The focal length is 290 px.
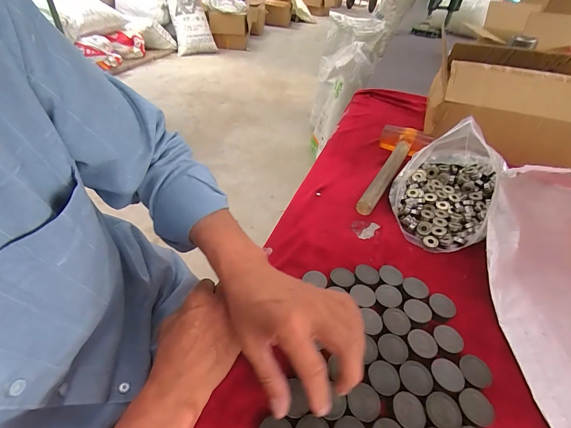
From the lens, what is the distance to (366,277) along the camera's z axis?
39.5 centimetres

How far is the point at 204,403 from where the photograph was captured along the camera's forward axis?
272mm

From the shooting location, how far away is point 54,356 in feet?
0.812

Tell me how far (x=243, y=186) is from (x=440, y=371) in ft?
4.785

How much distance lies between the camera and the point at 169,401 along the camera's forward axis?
248mm

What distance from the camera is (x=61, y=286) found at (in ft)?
0.785

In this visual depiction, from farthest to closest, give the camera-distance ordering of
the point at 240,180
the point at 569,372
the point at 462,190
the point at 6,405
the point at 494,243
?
the point at 240,180 → the point at 462,190 → the point at 494,243 → the point at 569,372 → the point at 6,405

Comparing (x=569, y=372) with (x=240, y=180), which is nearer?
(x=569, y=372)

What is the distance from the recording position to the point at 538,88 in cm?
61.9

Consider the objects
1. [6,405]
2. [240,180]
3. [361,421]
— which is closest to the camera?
[6,405]

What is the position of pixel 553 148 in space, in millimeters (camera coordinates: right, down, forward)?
(559, -136, 610)

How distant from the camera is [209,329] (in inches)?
11.53

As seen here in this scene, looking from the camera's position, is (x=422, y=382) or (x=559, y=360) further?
(x=559, y=360)

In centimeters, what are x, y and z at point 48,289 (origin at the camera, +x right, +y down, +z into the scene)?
(-18.6, 5.9, 23.0)

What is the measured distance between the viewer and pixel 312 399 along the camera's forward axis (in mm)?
239

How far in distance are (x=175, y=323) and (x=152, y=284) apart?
5.63 inches

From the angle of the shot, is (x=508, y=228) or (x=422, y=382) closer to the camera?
(x=422, y=382)

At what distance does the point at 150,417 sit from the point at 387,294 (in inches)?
11.25

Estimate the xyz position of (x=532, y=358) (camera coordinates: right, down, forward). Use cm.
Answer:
(28.4, 16.5, 33.6)

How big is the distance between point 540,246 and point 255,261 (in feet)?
1.464

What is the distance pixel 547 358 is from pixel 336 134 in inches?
21.82

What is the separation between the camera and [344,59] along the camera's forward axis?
147.8 cm

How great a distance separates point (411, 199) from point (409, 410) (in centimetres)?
32.4
